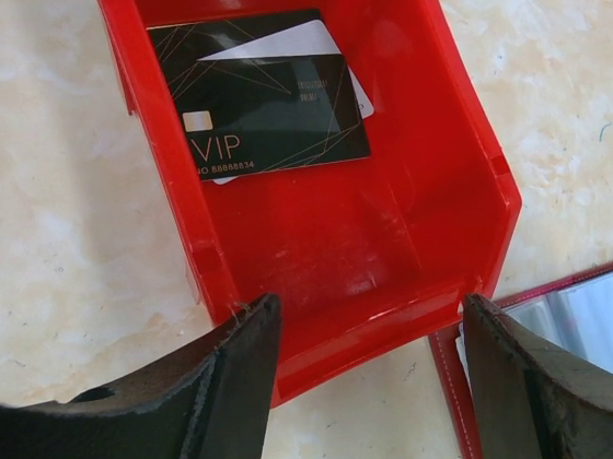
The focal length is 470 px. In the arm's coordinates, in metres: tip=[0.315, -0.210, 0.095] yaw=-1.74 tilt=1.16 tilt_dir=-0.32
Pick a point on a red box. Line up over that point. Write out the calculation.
Red box: pixel (371, 236)
Where the gripper would land: (335, 320)
Offset right in the picture ~ 0.027 m
Offset up in the picture ~ 0.047 m
Picture right, in the arm's axes = (cos(yaw), sin(yaw)) = (cos(-1.74), sin(-1.74)) = (-0.168, -0.986)
Picture up, in the arm's axes = (-sin(yaw), cos(yaw)) = (0.986, -0.168)
Move = offset right * picture right + offset up * picture up = 0.027 * (-0.168, -0.986) + 0.047 * (0.986, -0.168) = (0.042, -0.035) m
Goal = tip + move = (0.315, -0.210) + (0.042, -0.035) = (0.357, -0.245) m
Distance to move = sqrt(0.042**2 + (-0.035)**2) = 0.055 m
Lined up before the move (within 0.02 m)? 0.055 >= 0.02, so no
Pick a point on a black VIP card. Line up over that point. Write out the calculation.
Black VIP card: pixel (268, 110)
Where the gripper would land: (335, 320)
Offset right in the picture ~ -0.031 m
Offset up in the picture ~ 0.093 m
Picture right, in the arm's axes = (cos(yaw), sin(yaw)) = (cos(-1.74), sin(-1.74)) = (-0.168, -0.986)
Picture up, in the arm's axes = (-sin(yaw), cos(yaw)) = (0.986, -0.168)
Move = offset right * picture right + offset up * picture up = -0.031 * (-0.168, -0.986) + 0.093 * (0.986, -0.168) = (0.097, 0.015) m
Goal = tip + move = (0.315, -0.210) + (0.097, 0.015) = (0.412, -0.195) m
Distance to move = sqrt(0.097**2 + 0.015**2) = 0.098 m
Lined up before the move (within 0.02 m)? 0.098 >= 0.02, so no
